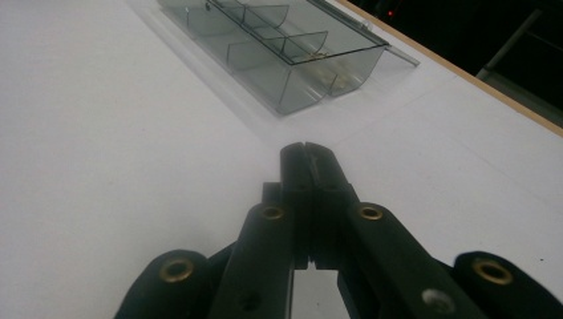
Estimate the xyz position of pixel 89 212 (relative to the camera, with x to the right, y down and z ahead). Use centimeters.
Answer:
(-8.6, 2.4, 13.0)

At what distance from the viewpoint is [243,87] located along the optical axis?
22.6cm

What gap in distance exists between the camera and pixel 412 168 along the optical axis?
0.698 ft

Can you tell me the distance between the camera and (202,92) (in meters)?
0.21

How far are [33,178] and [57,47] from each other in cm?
12.0

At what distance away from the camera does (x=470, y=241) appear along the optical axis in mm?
178

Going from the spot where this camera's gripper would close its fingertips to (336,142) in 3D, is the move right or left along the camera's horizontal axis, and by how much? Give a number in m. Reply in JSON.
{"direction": "right", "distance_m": 0.032}

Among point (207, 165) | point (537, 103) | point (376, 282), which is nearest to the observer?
point (376, 282)

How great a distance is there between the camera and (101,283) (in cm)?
11.2

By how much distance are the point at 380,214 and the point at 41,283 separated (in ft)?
0.41

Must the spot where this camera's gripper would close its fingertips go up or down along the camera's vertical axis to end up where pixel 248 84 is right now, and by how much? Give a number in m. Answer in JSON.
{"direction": "up", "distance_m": 0.064}

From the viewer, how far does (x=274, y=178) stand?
171 mm

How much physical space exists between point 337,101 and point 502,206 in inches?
5.77

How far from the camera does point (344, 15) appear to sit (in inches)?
10.60

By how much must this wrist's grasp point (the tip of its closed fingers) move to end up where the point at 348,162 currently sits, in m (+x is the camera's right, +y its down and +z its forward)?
(0.037, -0.004, 0.085)

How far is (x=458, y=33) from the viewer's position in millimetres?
1384

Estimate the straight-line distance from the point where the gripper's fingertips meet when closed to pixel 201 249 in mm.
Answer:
60

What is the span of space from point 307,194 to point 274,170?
9.5 cm

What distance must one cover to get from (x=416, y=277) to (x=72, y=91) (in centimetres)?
20.9

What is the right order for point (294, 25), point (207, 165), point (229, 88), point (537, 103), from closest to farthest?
1. point (207, 165)
2. point (229, 88)
3. point (294, 25)
4. point (537, 103)

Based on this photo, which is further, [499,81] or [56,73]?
[499,81]

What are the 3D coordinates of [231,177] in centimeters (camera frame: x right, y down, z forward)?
(-2.8, 1.0, 16.4)

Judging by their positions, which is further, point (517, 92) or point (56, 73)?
point (517, 92)

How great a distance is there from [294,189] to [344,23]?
238 millimetres

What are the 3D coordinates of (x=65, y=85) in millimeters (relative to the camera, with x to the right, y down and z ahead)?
(-135, -46, 179)

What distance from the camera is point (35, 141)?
0.15 m

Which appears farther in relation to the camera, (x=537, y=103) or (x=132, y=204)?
(x=537, y=103)
